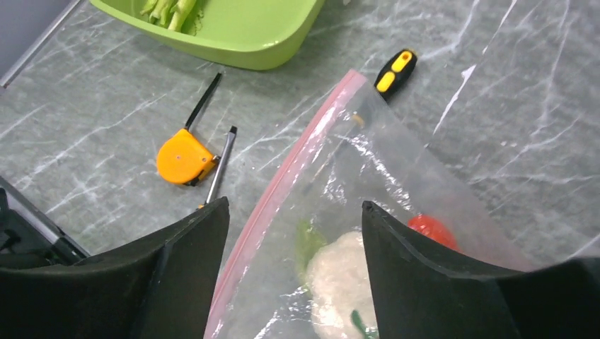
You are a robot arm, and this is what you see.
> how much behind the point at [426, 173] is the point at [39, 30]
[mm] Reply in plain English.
Looks like 124 millimeters.
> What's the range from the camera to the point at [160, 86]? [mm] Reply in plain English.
I'd say 391 millimeters.
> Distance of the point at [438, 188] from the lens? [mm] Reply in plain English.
Its depth is about 328 millimeters.
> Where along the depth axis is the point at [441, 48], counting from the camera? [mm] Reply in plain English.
Its depth is about 366 millimeters.
